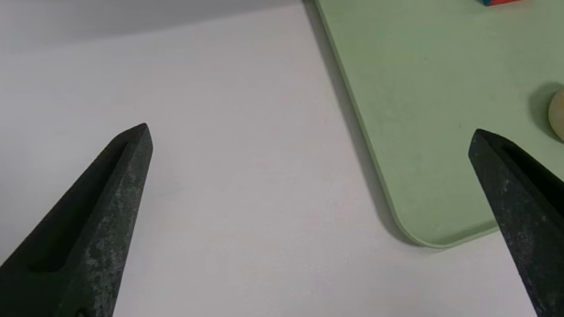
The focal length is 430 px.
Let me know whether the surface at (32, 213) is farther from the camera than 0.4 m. Nope.
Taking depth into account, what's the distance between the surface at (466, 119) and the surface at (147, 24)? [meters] 0.269
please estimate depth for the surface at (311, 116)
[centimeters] 33.4
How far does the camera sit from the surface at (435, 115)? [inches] 13.8
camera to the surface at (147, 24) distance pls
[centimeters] 33.3
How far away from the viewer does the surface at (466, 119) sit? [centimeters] 35.4
